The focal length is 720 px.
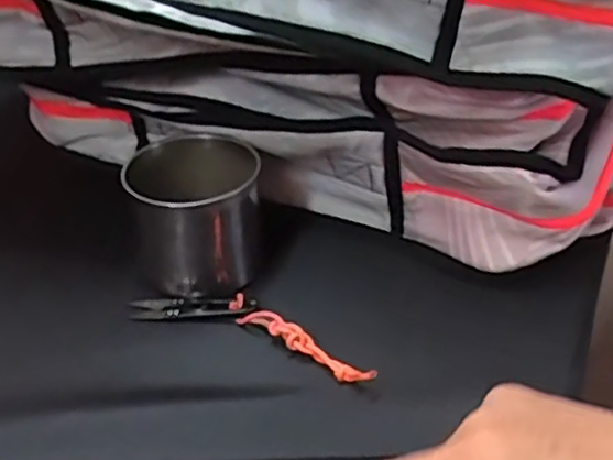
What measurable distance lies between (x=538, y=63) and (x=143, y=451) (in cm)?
34.2

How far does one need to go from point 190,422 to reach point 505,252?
0.845 ft

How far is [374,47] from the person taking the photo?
19.03 inches

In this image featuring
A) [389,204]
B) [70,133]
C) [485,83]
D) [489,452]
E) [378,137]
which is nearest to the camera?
[489,452]

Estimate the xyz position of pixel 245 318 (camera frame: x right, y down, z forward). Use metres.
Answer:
(-0.044, 0.065, 0.530)

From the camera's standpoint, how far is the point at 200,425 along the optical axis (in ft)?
1.484

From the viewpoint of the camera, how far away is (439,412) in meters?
0.453

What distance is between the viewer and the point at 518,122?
535 mm

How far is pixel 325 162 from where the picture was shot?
598 millimetres

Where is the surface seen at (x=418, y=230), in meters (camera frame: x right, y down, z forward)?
(0.091, 0.000, 0.584)

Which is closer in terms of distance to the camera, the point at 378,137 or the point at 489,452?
the point at 489,452

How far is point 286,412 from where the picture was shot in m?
0.468

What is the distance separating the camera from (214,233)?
542 mm

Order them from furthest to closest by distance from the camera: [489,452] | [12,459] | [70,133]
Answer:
[70,133] > [12,459] > [489,452]

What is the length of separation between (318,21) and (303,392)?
0.249 metres

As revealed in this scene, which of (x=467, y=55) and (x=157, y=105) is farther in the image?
(x=157, y=105)

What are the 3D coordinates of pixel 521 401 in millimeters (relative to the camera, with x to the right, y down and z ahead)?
(79, 63, 265)

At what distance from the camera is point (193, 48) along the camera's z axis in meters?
0.546

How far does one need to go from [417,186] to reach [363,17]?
0.141m

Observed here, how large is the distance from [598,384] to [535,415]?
1.586 metres

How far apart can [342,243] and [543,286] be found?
0.170 metres

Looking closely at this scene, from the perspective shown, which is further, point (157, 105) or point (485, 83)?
point (157, 105)

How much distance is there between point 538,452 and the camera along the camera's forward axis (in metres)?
0.239
